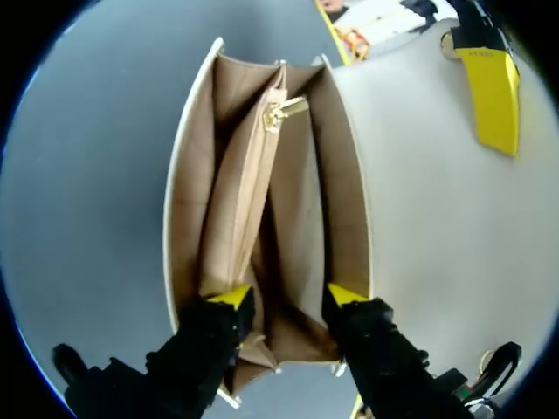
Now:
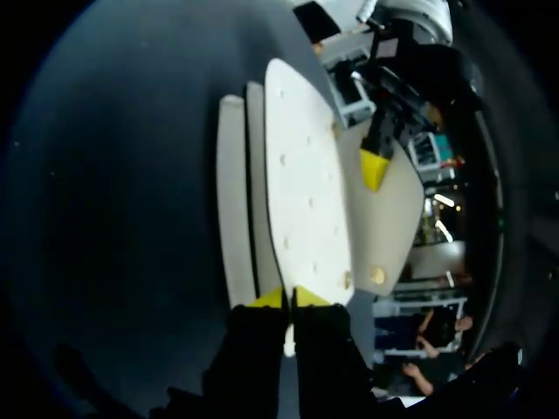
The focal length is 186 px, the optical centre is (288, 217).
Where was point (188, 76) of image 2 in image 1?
[157, 94]
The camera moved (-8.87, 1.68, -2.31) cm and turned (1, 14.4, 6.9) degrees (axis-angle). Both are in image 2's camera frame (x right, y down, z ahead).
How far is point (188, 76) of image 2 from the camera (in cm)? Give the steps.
In image 1: (157, 94)
Lens distortion: too large to triangulate
Depth by eye ~ 11.0 cm
